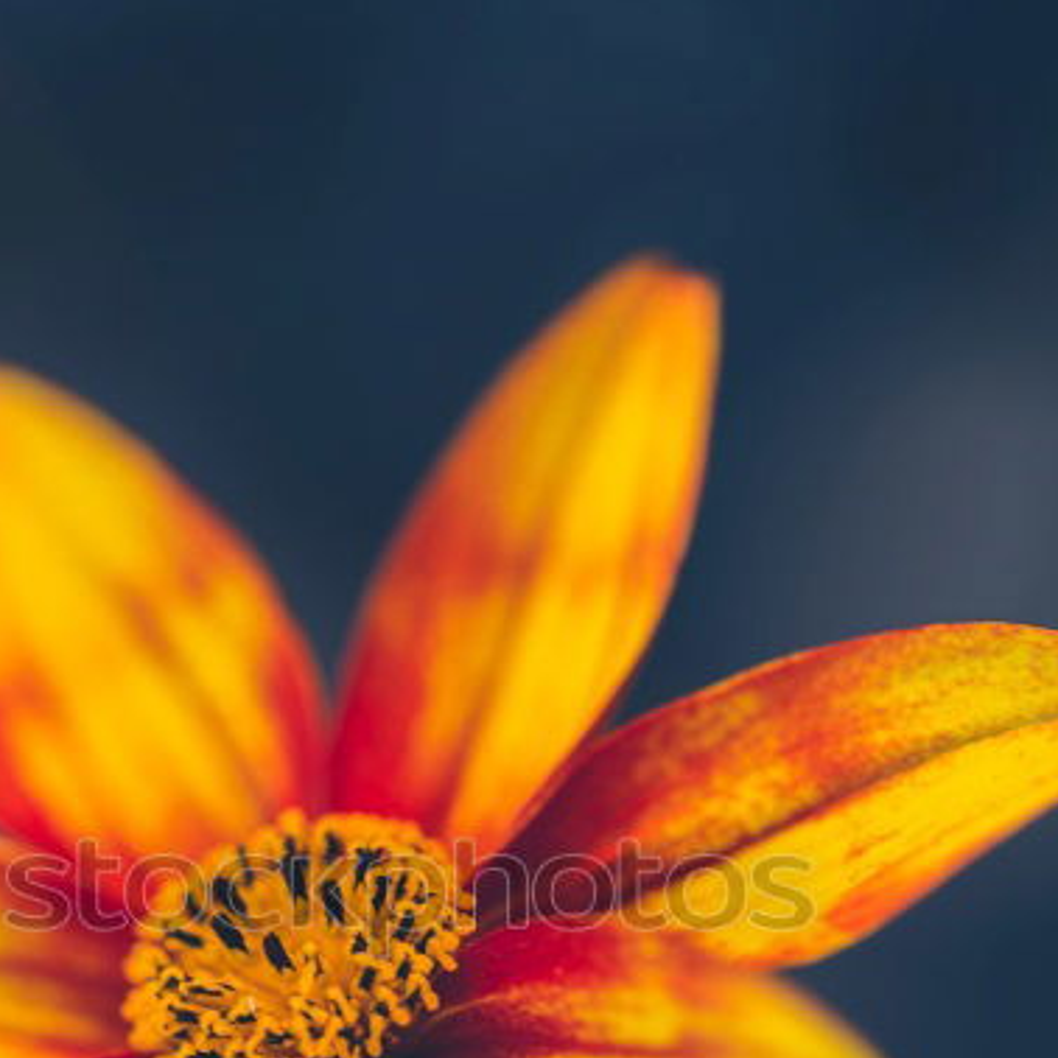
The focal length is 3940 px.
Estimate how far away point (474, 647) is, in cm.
11.6
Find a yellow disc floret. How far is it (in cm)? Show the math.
Location: (292, 955)
Edges: (138, 1051), (449, 863)
Size in the image = √((449 - 138)² + (1051 - 863)²) = 363 px
Actual size ≈ 1.0 cm
Distance = focal length × actual size / size in the image = 3940 × 1.0 / 363 = 10.9 cm
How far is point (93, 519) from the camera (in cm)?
11.8
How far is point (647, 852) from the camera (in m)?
0.107
